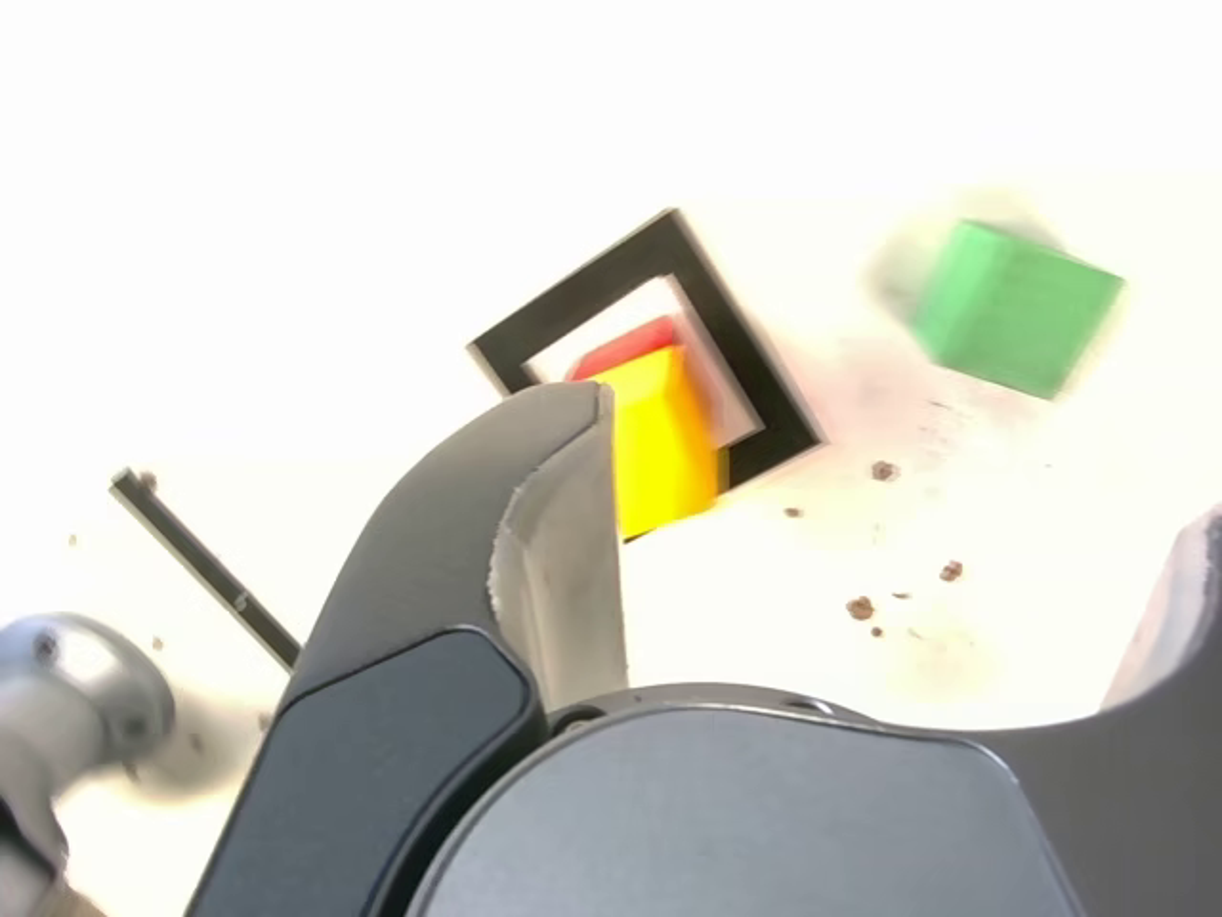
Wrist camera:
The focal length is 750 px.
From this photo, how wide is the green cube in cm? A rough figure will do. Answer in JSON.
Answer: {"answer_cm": 5}
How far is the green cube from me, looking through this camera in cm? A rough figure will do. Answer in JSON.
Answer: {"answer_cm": 22}
